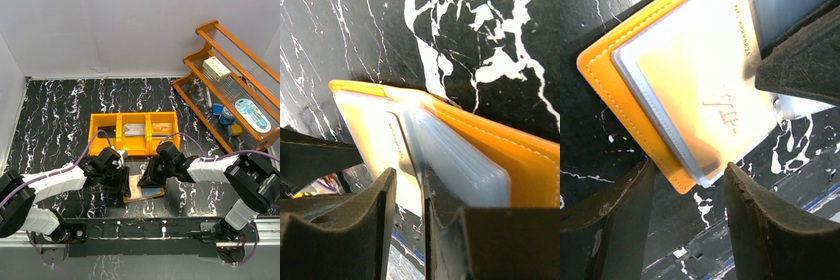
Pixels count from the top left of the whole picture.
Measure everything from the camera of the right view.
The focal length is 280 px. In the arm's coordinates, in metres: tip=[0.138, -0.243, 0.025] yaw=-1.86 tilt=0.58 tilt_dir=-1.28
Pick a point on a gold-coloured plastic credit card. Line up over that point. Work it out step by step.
Gold-coloured plastic credit card: pixel (694, 83)
Going straight down, the gripper lands at: (687, 164)
Offset right in the image ≈ 0.002 m
Offset up in the image ≈ 0.047 m
Image right, in the arm's axes = (cos(yaw), sin(yaw)) = (cos(-1.86), sin(-1.86)) = (-0.285, -0.958)
Image up, in the arm's axes = (-sin(yaw), cos(yaw)) = (0.958, -0.285)
Move = offset right * image right + offset up * image up = 0.002 * (-0.285, -0.958) + 0.047 * (0.958, -0.285) = (0.044, -0.015) m
New position = tip + move = (0.138, -0.243) + (0.044, -0.015) = (0.182, -0.258) m
Length of the move = sqrt(0.044^2 + (-0.015)^2) = 0.046 m
Lined up before moving (within 0.02 m)? 0.046 >= 0.02, so no
